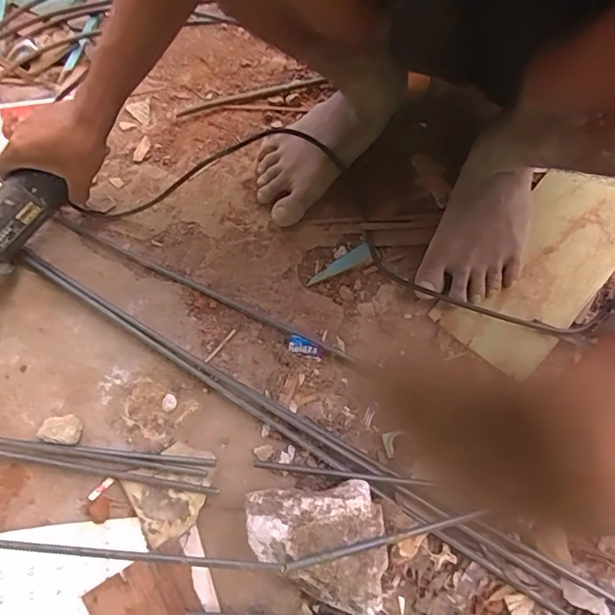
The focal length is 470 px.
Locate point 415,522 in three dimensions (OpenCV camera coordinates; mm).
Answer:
(105, 210, 461)

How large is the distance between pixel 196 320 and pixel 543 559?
448mm

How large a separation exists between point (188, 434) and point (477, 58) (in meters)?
0.579

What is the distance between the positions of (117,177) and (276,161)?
0.706 ft

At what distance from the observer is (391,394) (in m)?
0.537

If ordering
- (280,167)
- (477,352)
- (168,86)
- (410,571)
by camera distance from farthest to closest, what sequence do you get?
(168,86) > (280,167) > (477,352) > (410,571)

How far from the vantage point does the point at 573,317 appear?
533 mm

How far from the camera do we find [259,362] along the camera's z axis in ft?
1.814

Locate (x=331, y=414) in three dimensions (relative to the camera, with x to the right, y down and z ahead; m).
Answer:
(0.027, 0.120, 0.532)

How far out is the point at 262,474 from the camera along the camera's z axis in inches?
20.62

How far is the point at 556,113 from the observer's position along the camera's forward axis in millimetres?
314

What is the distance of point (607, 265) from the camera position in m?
0.546

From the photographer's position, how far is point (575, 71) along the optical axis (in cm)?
26.8

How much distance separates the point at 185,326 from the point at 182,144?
25.5 centimetres

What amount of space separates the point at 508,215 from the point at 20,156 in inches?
21.14

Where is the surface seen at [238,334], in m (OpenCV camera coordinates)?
(-0.082, 0.032, 0.560)

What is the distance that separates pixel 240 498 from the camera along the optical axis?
1.694 ft

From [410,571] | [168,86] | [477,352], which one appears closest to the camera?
[410,571]

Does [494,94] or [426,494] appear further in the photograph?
[494,94]

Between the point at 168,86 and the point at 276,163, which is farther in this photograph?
the point at 168,86

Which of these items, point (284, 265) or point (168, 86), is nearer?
point (284, 265)

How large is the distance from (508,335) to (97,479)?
1.604 ft

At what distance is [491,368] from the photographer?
53.1 centimetres
